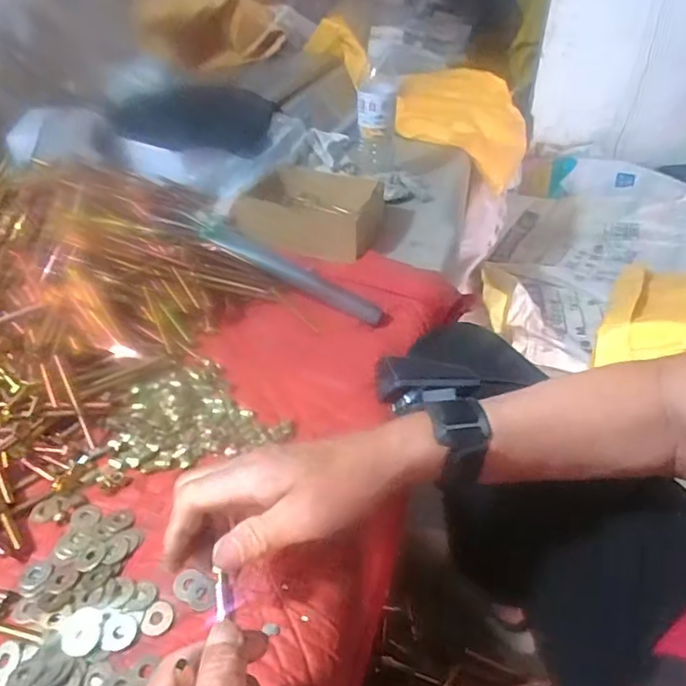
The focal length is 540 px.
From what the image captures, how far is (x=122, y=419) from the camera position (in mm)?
508

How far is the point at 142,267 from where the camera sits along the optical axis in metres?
0.619

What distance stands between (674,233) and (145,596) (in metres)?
1.534

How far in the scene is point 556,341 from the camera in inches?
48.00

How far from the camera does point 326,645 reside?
1.163ft

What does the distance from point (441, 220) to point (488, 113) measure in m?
0.532

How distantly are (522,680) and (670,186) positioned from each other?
1.364 m

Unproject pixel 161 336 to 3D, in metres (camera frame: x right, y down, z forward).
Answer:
(-0.201, -0.007, 0.595)

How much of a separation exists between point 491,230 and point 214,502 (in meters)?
1.113

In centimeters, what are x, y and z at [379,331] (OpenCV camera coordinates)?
(4.1, -1.3, 61.2)

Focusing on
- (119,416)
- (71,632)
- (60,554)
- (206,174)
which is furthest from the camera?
(206,174)

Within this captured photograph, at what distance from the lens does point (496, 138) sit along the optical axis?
116.9 centimetres

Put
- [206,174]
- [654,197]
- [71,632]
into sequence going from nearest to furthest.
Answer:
[71,632], [206,174], [654,197]

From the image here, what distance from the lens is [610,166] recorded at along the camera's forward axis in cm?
168.0

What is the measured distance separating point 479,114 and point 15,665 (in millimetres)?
1280

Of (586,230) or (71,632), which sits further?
(586,230)

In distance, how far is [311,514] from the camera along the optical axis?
0.957 ft

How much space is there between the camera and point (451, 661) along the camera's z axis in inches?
27.60

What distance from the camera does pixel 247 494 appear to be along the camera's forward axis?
0.973 feet

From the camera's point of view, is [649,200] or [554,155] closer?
[649,200]

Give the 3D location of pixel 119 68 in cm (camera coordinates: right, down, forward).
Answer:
(-50.7, -62.2, 122.6)

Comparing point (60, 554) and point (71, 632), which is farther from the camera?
point (60, 554)

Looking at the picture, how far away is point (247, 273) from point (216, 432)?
0.826 ft
